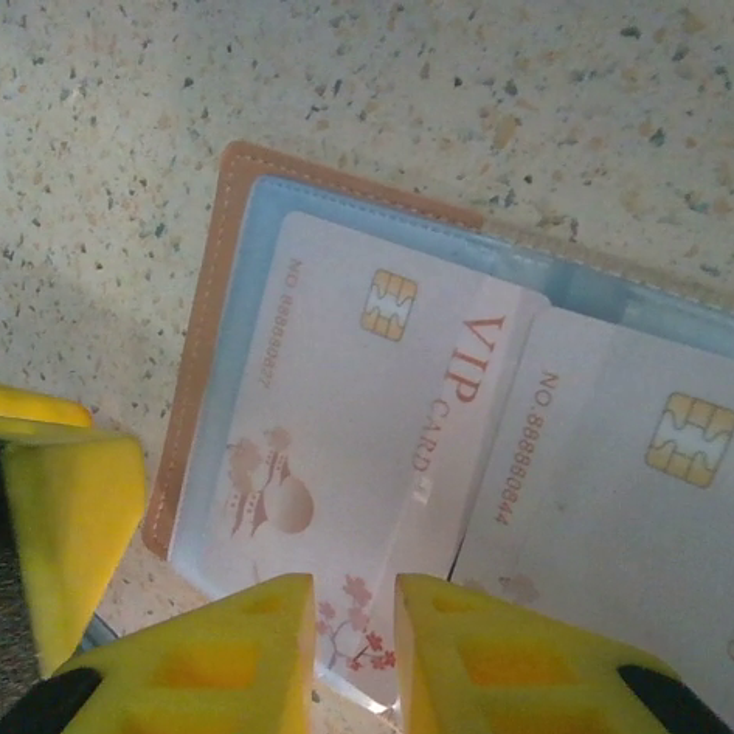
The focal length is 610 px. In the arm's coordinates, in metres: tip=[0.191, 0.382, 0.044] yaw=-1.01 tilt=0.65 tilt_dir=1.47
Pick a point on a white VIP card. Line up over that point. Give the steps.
White VIP card: pixel (658, 505)
Going straight down, the gripper lands at: (420, 554)
Gap right in the image ~ 0.039 m
Gap up in the image ~ 0.015 m
Image right, in the arm's axes = (cos(yaw), sin(yaw)) = (cos(-1.01), sin(-1.01)) = (0.532, -0.847)
Image up, in the arm's axes = (-sin(yaw), cos(yaw)) = (0.847, 0.532)
Move = gap right * image right + gap up * image up = 0.039 * (0.532, -0.847) + 0.015 * (0.847, 0.532) = (0.033, -0.025) m
New position = tip + move = (0.191, 0.382) + (0.033, -0.025) = (0.224, 0.357) m
Length of the move = sqrt(0.033**2 + (-0.025)**2) = 0.041 m
Already lined up (within 0.02 m)? 0.041 >= 0.02, so no
